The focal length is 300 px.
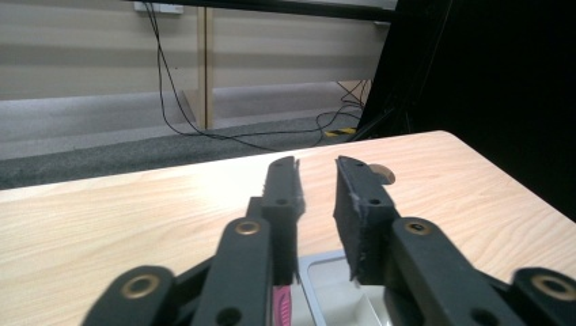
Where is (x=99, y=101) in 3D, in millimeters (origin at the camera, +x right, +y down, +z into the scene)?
(-984, -323, 1537)

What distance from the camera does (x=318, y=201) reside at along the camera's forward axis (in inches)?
15.50

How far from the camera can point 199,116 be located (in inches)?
59.74

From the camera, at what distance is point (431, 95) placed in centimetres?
143.5

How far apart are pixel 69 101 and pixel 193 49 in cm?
76.7

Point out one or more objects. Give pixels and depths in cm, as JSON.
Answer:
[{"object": "tub", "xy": [340, 291], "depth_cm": 24.0}]

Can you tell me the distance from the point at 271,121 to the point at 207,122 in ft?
1.33

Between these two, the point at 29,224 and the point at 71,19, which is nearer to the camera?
the point at 29,224

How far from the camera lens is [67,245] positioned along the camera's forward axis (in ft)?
0.94

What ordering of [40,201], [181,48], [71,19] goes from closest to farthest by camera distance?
[40,201] → [71,19] → [181,48]

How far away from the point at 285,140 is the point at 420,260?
1.61 m

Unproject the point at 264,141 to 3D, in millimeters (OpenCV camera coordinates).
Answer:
(-124, -113, 1623)

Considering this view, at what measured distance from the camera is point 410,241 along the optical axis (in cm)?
6.6

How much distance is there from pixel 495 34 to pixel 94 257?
4.755 ft

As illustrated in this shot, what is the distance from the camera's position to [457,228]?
0.40 meters

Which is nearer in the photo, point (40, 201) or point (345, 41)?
point (40, 201)

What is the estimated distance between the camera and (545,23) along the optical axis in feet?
3.30

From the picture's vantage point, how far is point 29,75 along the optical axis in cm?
107.3
